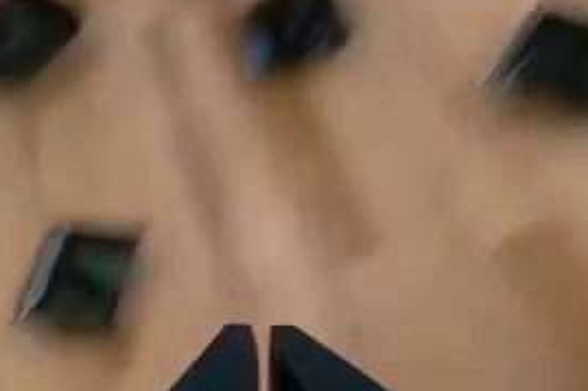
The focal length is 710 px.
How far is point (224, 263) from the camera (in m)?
0.38
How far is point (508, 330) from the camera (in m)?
0.32
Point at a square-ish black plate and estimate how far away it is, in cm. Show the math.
Location: (84, 265)
Edge pixels: (66, 331), (89, 228)
Size in pixels = √((89 - 66)² + (331 - 228)²) = 106 px
Real size ≈ 6.1 cm
Depth = focal length × real size / size in pixels = 710 × 6.1 / 106 = 40.9 cm
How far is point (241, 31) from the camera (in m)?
0.46
